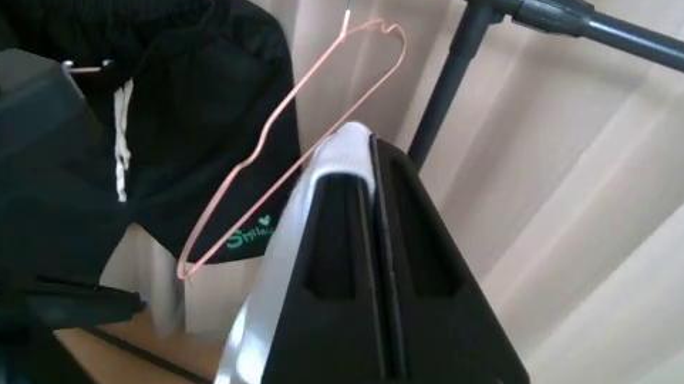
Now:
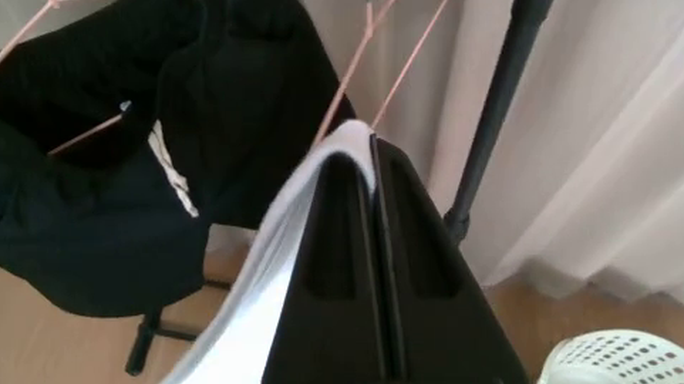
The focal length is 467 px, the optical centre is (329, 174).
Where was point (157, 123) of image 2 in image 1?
[130, 84]
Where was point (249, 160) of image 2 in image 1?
[193, 168]
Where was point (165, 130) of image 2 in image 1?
[133, 97]
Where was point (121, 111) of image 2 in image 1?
[102, 65]
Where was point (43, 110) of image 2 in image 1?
[37, 30]
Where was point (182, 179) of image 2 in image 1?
[127, 154]
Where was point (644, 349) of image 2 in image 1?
out of view
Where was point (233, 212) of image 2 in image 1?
[153, 223]
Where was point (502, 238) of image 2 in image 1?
hidden
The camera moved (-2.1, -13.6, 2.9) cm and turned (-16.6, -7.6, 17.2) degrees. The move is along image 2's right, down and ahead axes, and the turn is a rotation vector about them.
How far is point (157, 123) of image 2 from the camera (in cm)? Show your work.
Same point in image 1: (130, 84)
Lens distortion: small
Without the rotation = (130, 84) rotated by (16.6, 7.6, -17.2) degrees = (148, 1)
Disparity in y = 1 − 123 = -122 px
Pixels from centre = 1 − 174 = -173 px
Depth = (focal length × move down − pixels from centre × move ahead) ÷ disparity = (467 × (-13.6) − (-173) × 2.9) ÷ (-122) = (-6351.2 − (-501.7)) ÷ (-122) = -5849.5 ÷ (-122) = 47.9 cm
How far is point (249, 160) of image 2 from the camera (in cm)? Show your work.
Same point in image 1: (193, 168)
Lens distortion: small
Without the rotation = (193, 168) rotated by (16.6, 7.6, -17.2) degrees = (238, 65)
Disparity in y = 65 − 160 = -95 px
Pixels from centre = 65 − 174 = -109 px
Depth = (focal length × move down − pixels from centre × move ahead) ÷ disparity = (467 × (-13.6) − (-109) × 2.9) ÷ (-95) = (-6351.2 − (-316.1)) ÷ (-95) = -6035.1 ÷ (-95) = 63.5 cm
